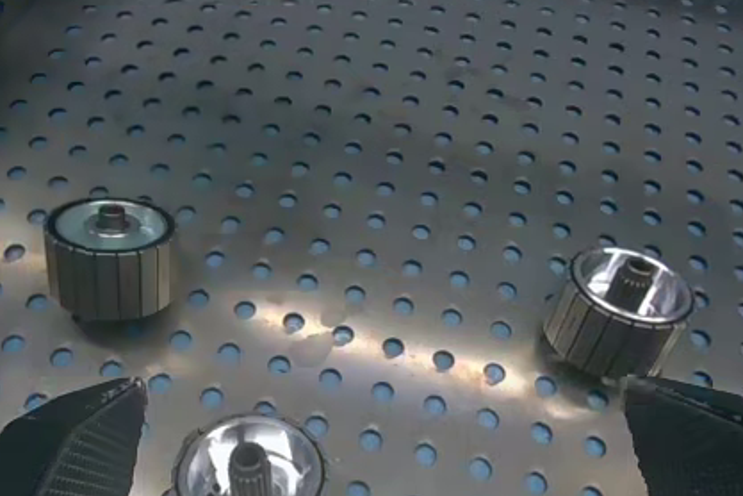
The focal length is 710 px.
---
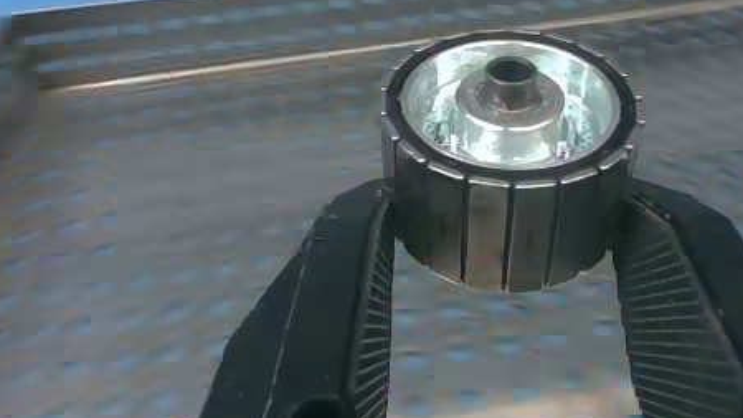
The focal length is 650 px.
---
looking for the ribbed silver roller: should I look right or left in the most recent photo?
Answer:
right
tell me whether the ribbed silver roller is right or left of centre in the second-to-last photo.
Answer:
left
